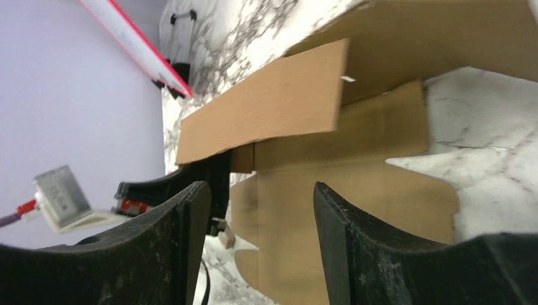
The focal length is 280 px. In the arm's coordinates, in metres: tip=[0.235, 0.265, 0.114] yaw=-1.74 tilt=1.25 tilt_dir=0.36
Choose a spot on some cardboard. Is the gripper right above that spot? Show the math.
Cardboard: pixel (313, 129)
Spot straight below the gripper: (375, 185)
Error right in the image ≈ 0.037 m (as if seen from straight overhead; perspective puts the point's pixel left of the landing spot)
Error up in the image ≈ 0.027 m
Image right, in the arm's axes = (cos(yaw), sin(yaw)) = (cos(-1.74), sin(-1.74)) = (-0.168, -0.986)
Image up, in the arm's axes = (-sin(yaw), cos(yaw)) = (0.986, -0.168)
Move = error right × image right + error up × image up = 0.037 × (-0.168, -0.986) + 0.027 × (0.986, -0.168) = (0.020, -0.041) m
Target = tip + move = (0.235, 0.265) + (0.020, -0.041) = (0.255, 0.224) m
Length of the move = √(0.020² + (-0.041)²) = 0.046 m
Lined up (within 0.02 m)? 0.046 ≥ 0.02, so no
